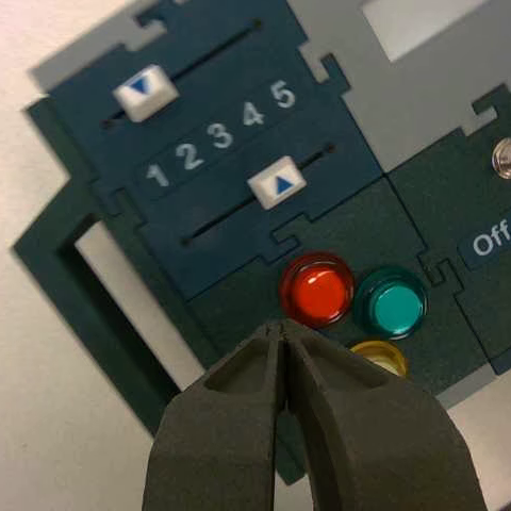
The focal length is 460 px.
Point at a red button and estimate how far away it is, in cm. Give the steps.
Pixel: (317, 292)
Endpoints: (280, 281), (353, 297)
Size in the image = √((353 - 280)² + (297 - 281)²) = 75 px
Physical size ≈ 3.1 cm
Distance = focal length × physical size / size in the image = 460 × 3.1 / 75 = 19.0 cm
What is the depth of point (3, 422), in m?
0.289
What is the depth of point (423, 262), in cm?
19.9
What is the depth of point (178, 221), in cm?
18.9
